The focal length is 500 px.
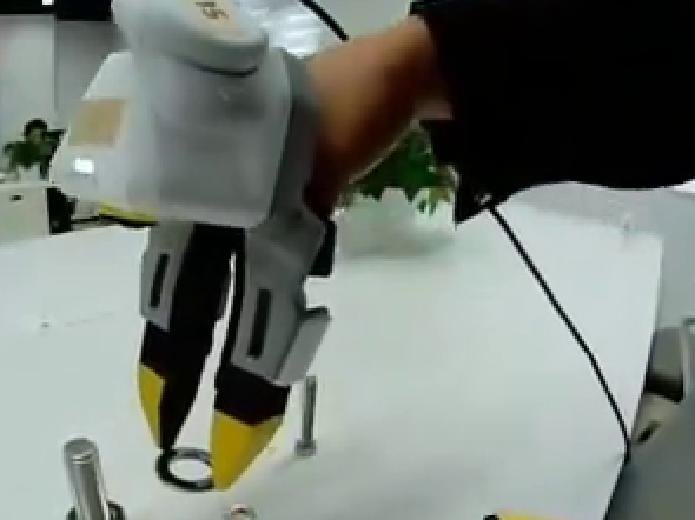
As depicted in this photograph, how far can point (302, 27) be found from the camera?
3.489 m

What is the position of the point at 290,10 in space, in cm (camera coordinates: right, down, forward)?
(-34.0, -195.2, 354.0)

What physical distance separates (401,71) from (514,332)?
1.597 ft

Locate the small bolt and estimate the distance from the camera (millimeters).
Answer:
[309, 415], 338 millimeters

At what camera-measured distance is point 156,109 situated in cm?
12.1

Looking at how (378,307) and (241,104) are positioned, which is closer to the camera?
(241,104)

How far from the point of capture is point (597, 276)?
955 millimetres

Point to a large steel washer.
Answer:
(187,467)

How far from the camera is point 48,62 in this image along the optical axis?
190.77 inches

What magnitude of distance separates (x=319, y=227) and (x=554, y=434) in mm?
324

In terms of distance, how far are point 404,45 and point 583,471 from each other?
0.324 metres

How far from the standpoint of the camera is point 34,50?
4660 millimetres

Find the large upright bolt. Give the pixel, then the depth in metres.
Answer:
(88,495), 0.212 metres

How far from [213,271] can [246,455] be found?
0.082m

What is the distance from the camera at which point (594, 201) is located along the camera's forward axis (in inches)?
89.84

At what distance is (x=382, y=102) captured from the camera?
0.193 meters

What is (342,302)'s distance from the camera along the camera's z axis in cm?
68.9

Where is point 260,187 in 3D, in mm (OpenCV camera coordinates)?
(-26, -22, 148)

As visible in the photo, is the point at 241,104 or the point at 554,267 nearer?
the point at 241,104

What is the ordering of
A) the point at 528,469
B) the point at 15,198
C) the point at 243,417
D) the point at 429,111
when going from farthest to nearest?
the point at 15,198 > the point at 528,469 > the point at 429,111 > the point at 243,417
